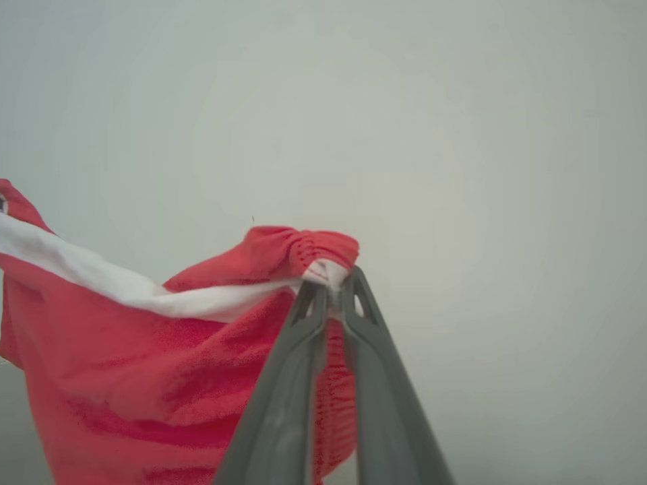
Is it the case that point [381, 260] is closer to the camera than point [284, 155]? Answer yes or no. yes
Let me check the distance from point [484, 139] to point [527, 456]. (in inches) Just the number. 16.3
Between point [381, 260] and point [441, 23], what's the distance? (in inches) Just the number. 12.0
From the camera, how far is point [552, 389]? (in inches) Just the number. 14.7
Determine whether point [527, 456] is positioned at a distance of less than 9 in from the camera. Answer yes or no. no
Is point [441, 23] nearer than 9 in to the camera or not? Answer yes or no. no
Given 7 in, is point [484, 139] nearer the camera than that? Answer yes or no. no
